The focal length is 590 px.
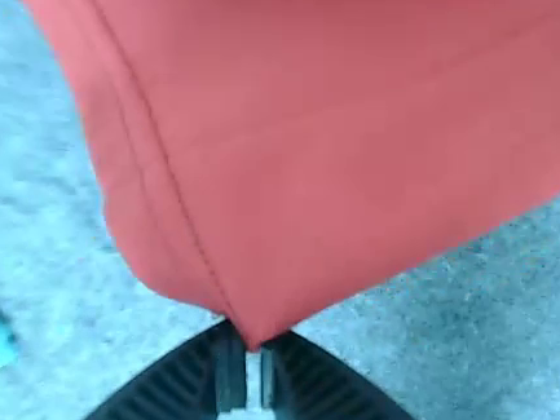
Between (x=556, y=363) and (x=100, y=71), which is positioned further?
(x=556, y=363)

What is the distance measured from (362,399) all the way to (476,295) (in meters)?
0.135

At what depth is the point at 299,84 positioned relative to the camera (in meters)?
0.176

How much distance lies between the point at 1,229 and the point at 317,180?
4.35 inches

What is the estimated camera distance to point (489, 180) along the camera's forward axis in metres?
0.181

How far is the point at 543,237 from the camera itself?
21.3 cm

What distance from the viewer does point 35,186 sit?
0.197 m

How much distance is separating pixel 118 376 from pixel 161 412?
0.147 metres

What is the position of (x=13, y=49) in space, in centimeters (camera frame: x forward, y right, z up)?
(17.8, -8.0, 4.8)

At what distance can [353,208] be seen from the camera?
18.1 centimetres

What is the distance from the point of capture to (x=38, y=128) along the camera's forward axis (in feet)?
0.617

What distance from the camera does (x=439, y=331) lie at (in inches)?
9.12

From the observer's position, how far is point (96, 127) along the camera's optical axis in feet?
0.593

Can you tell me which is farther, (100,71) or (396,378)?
(396,378)

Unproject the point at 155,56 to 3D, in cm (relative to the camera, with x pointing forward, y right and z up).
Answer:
(17.5, -3.7, 4.5)

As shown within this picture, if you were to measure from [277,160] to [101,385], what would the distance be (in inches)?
5.00

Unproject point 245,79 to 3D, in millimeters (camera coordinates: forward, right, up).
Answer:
(176, -10, 39)

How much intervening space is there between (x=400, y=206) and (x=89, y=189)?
0.103m

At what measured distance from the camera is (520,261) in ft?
0.713

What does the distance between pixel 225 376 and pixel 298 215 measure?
7.3 cm
